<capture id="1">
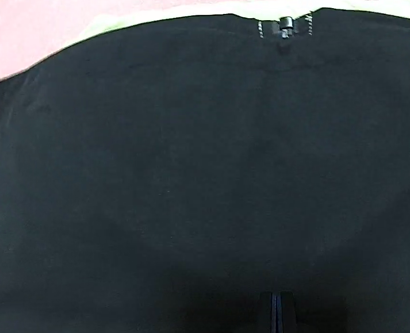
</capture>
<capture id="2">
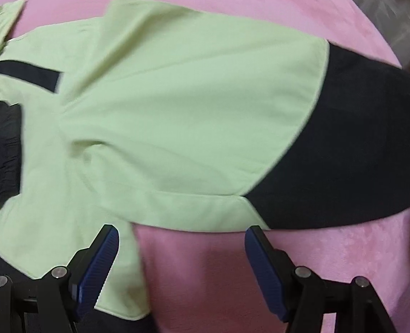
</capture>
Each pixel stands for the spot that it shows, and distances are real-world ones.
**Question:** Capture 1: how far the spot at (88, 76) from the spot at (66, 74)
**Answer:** Somewhere around 23 millimetres.

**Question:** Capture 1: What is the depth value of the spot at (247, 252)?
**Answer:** It's 116 millimetres away.

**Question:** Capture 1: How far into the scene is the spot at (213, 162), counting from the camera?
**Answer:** Close to 139 millimetres.

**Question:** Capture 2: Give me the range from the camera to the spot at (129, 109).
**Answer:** About 154 millimetres.

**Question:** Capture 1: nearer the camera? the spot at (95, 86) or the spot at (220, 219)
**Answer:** That would be the spot at (220, 219).

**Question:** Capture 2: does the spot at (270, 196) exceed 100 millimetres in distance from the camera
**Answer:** Yes.

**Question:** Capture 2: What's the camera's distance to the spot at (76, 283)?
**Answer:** Depth: 57 millimetres.

